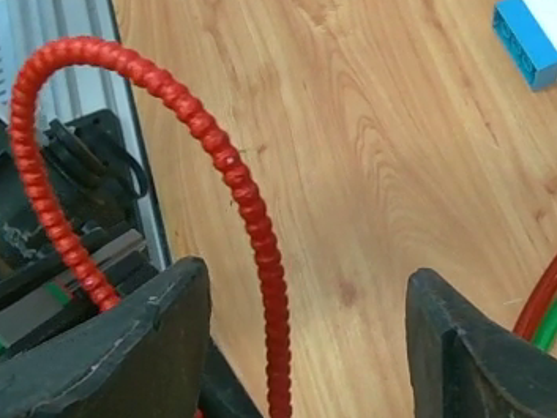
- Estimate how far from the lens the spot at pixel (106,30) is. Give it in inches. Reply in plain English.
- In camera coordinates, the spot at pixel (106,30) has a depth of 23.0 in.
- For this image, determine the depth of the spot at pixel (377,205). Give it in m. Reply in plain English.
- The spot at pixel (377,205) sits 0.479 m from the camera.
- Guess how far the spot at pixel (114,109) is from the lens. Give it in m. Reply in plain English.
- From the lens, the spot at pixel (114,109) is about 0.548 m away.
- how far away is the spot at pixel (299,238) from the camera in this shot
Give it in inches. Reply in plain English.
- From the lens, the spot at pixel (299,238) is about 19.1 in away.
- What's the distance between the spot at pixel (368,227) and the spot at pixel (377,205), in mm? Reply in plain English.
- The actual distance between the spot at pixel (368,227) and the spot at pixel (377,205) is close to 18 mm.
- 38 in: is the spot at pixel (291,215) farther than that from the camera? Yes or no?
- no
